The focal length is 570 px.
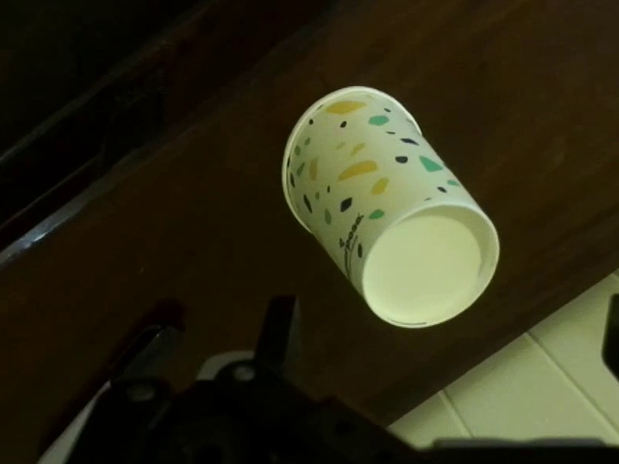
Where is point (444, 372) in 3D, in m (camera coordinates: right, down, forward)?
(0.103, 0.108, 0.429)

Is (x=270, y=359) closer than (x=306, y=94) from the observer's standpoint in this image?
Yes

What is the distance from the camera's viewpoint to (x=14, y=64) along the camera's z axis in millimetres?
505

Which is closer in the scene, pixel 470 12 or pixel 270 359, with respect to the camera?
pixel 270 359

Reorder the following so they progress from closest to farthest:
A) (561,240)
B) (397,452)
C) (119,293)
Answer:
(397,452) → (119,293) → (561,240)

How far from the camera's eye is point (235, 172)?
0.31 m

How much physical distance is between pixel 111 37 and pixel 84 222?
0.880 feet

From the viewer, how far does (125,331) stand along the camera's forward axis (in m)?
0.34

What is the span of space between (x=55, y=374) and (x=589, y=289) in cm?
37.5

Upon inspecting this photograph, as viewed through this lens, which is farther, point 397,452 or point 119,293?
point 119,293

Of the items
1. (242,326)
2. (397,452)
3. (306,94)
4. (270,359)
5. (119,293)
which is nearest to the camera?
(397,452)

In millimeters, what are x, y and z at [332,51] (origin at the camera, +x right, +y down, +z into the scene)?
(12, -92, 295)

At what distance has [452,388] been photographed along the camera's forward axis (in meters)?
0.44

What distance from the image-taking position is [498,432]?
0.40 metres

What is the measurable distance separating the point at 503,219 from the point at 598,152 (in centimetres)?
7.6

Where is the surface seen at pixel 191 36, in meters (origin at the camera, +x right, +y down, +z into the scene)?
(-0.103, -0.172, 0.516)

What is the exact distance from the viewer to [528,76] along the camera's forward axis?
32.9 cm

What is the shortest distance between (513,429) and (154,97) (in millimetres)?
362

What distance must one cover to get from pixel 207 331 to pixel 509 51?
9.54 inches

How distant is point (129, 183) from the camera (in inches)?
11.90

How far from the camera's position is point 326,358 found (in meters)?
0.39

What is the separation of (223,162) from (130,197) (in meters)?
0.05

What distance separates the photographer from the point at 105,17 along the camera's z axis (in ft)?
1.65
